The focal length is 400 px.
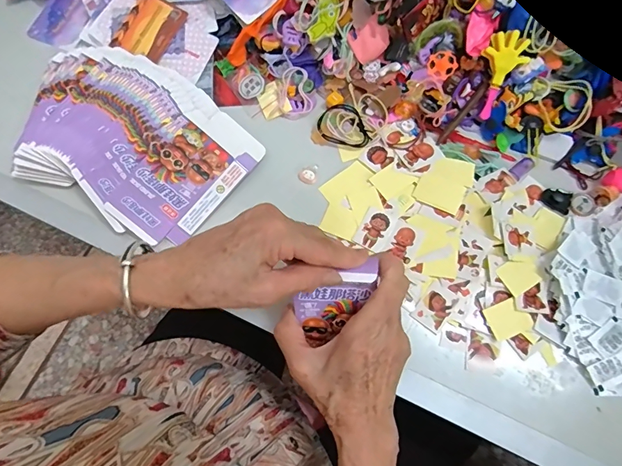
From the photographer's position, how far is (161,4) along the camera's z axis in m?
0.464

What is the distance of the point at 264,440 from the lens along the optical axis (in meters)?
0.356

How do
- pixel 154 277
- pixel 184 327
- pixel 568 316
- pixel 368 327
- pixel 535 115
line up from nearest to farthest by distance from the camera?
pixel 154 277 < pixel 368 327 < pixel 568 316 < pixel 535 115 < pixel 184 327

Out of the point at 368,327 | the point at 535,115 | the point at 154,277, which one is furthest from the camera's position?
the point at 535,115

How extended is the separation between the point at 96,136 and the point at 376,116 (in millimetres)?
285

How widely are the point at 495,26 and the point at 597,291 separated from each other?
0.276 m

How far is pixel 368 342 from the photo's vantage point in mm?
283

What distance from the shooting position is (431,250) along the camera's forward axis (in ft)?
1.231

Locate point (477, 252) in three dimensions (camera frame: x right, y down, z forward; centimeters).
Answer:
(15.6, 1.8, 37.1)

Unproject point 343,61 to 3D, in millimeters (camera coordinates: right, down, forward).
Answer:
(35, -185, 428)

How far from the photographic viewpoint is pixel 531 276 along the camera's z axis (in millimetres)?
367

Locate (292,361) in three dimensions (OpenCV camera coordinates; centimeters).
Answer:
(-1.4, 9.9, 30.6)

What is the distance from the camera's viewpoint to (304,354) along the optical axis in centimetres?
30.6

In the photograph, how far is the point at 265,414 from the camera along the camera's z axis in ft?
1.227

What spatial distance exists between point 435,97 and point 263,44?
19.8cm

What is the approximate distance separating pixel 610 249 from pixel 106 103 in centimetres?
50.9

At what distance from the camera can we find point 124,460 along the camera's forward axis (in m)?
0.222

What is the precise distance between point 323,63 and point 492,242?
258mm

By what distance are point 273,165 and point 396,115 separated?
0.144 meters

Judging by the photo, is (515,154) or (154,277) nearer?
(154,277)

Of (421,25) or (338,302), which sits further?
(421,25)

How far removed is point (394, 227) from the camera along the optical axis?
390 mm
